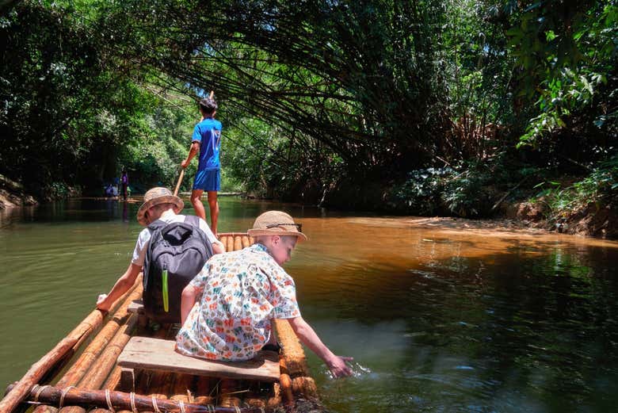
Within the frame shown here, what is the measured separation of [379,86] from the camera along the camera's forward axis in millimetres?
10078

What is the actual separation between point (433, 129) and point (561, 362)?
9.31 metres

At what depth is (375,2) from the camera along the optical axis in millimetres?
8961

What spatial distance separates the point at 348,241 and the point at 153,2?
21.6 feet

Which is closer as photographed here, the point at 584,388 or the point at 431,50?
the point at 584,388

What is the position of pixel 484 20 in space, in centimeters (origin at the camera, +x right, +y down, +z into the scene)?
(354, -376, 938)

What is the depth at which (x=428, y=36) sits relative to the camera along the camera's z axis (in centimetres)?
955

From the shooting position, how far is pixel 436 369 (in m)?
2.47

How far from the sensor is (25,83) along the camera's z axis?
12805 millimetres

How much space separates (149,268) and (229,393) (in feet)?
2.65

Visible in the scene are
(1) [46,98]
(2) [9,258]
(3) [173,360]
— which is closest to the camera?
(3) [173,360]

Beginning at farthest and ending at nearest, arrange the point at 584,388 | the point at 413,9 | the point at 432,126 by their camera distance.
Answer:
1. the point at 432,126
2. the point at 413,9
3. the point at 584,388

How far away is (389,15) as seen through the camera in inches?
372

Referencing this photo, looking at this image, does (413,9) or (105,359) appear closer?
(105,359)

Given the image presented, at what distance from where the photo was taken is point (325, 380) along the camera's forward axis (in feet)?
7.66

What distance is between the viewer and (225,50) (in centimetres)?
1155

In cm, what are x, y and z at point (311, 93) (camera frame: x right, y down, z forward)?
(7, -271, 1117)

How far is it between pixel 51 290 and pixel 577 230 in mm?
7543

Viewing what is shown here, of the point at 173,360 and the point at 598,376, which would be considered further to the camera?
the point at 598,376

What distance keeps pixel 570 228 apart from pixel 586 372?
20.1 ft

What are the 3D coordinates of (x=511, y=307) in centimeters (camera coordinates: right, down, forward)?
(154, 77, 354)

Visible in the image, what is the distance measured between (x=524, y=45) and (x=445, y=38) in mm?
8923

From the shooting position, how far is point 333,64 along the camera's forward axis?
9.98 metres
